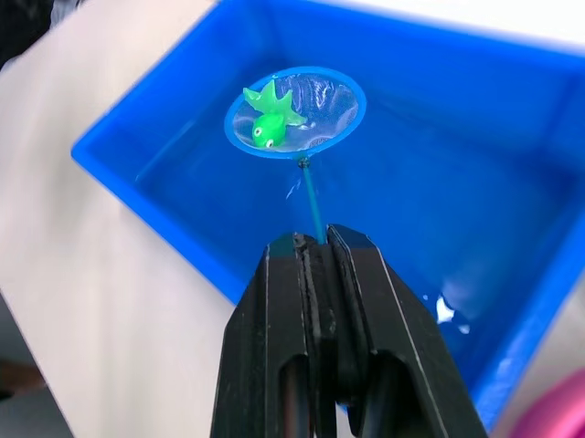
How far is point (272, 47) from where the picture was taken, in inches? 12.4 inches.
Is point (132, 237) in front of point (35, 183), as seen from the camera? Yes.
What's the distance from my viewpoint to point (109, 221), in inches? 12.9 inches.
Give me the depth of point (118, 368). (Unit: inches) 10.6 inches.
How much distance separates the camera from point (535, 336), in inches? 5.1 inches.
